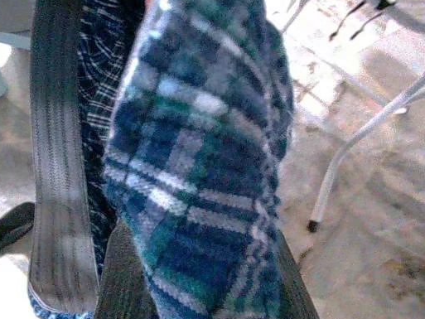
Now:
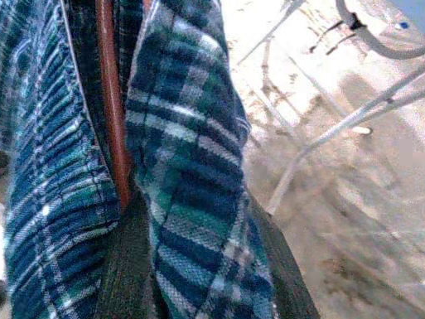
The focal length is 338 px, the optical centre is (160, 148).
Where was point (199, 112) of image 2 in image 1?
moved
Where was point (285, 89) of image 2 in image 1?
[306, 81]
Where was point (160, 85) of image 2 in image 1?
moved
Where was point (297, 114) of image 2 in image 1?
[324, 106]
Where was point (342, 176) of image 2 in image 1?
[385, 165]
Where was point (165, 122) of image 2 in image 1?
moved
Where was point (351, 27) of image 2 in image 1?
[377, 7]
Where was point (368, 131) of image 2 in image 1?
[404, 110]
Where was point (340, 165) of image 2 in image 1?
[381, 152]
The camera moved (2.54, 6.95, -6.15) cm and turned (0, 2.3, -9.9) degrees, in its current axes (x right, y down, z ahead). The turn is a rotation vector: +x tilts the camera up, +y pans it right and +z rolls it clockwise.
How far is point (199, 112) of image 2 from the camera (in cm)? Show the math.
In image 1: it moved, so can't triangulate
Estimated depth ≈ 6.1 cm
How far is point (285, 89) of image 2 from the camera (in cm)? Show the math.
In image 1: (306, 81)
Lens distortion: small
Corrected for the turn = (306, 81) rotated by (0, -2.3, 9.9) degrees = (299, 107)
Disparity in y = 107 − 89 = 18 px
Pixels from centre = 107 − 148 = -41 px
Depth = (focal length × move down − pixels from centre × move ahead) / disparity = (338 × 6.95 − (-41) × (-6.15)) / 18 = (2349.1 − 252.15) / 18 = 2096.95 / 18 = 116.5 cm
